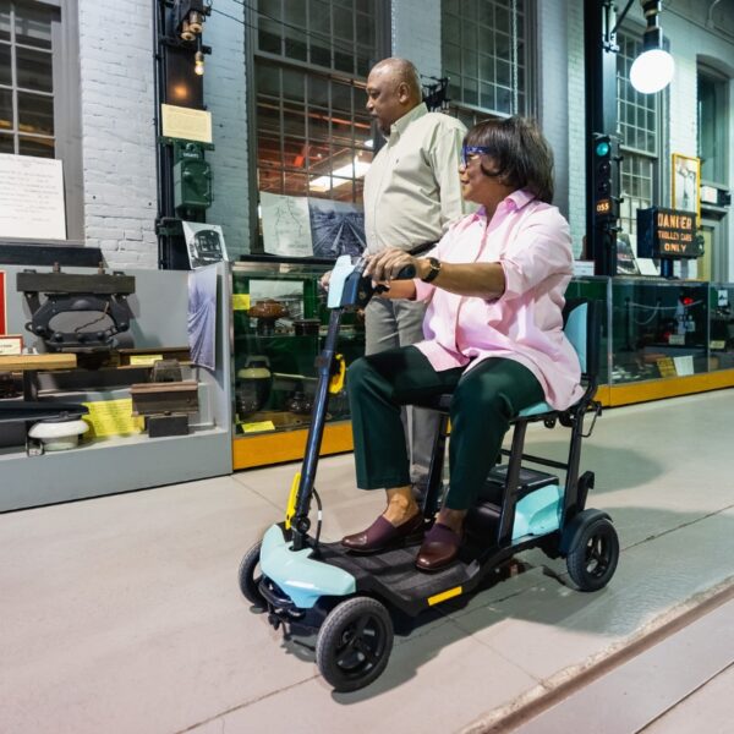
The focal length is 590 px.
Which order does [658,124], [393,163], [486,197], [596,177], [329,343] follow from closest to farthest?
[329,343]
[486,197]
[393,163]
[596,177]
[658,124]

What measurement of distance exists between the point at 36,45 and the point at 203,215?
148 centimetres

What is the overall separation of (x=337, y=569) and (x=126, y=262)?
3328mm

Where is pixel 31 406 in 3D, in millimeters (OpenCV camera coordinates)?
(-1367, 162, 2387)

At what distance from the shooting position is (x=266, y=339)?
3.02m

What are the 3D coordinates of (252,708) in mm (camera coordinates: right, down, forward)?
(-213, 637, 1093)

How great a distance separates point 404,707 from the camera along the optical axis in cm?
110

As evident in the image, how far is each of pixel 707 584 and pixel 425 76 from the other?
193 inches

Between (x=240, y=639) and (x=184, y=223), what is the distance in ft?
10.1

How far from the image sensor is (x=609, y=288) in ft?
15.4

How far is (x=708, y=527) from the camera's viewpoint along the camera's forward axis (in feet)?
6.54

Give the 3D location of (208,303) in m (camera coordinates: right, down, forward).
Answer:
(-0.76, -0.30, 2.82)

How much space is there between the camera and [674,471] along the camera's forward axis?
2.70m

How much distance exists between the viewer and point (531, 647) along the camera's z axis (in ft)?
4.25

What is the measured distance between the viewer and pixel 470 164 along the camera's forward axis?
1529 mm

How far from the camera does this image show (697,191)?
25.8 ft

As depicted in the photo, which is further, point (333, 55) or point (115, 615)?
point (333, 55)

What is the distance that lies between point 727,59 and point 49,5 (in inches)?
338

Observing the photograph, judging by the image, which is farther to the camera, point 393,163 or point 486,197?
point 393,163

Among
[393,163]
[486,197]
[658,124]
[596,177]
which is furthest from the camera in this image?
[658,124]

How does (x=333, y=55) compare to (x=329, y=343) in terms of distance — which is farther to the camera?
(x=333, y=55)

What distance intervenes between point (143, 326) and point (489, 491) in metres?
2.37

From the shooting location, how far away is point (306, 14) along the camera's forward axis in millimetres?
4859
